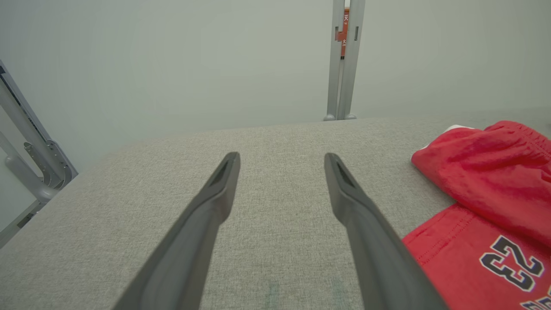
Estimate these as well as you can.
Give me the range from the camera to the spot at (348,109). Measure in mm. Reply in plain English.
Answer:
The distance between the lens and the spot at (348,109) is 694 millimetres.
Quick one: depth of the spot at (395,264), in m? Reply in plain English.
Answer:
Along the camera's viewing axis, the spot at (395,264) is 0.058 metres out.
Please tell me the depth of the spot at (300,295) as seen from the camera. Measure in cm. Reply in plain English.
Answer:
The distance from the camera to the spot at (300,295) is 15.4 centimetres.
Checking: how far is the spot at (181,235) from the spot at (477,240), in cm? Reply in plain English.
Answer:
The straight-line distance between the spot at (181,235) and the spot at (477,240) is 22.5 centimetres.
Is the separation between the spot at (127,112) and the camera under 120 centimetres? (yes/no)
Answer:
yes
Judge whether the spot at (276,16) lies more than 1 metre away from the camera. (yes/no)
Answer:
no
